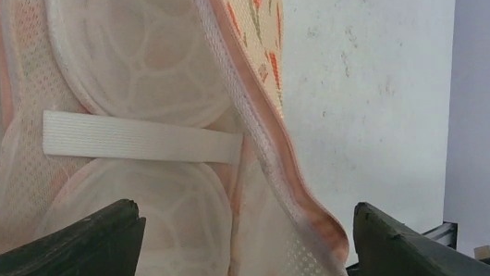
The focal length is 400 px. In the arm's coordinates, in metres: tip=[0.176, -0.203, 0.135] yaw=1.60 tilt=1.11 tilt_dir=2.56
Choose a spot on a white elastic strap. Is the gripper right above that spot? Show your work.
White elastic strap: at (79, 134)
Spot straight below the gripper: (85, 182)
Offset right in the picture ≈ -0.003 m
Offset up in the picture ≈ 0.028 m
Picture right, in the arm's axes = (cos(yaw), sin(yaw)) = (cos(1.60), sin(1.60)) = (-0.029, 1.000)
Picture up, in the arm's axes = (-sin(yaw), cos(yaw)) = (-1.000, -0.029)
Move = offset right × picture right + offset up × picture up = -0.003 × (-0.029, 1.000) + 0.028 × (-1.000, -0.029) = (-0.028, -0.004) m
New position = tip + move = (0.176, -0.203) + (-0.028, -0.004) = (0.148, -0.207) m
Distance to move = √((-0.028)² + (-0.004)²) = 0.028 m
Lined up (within 0.02 m)? 0.028 ≥ 0.02, so no
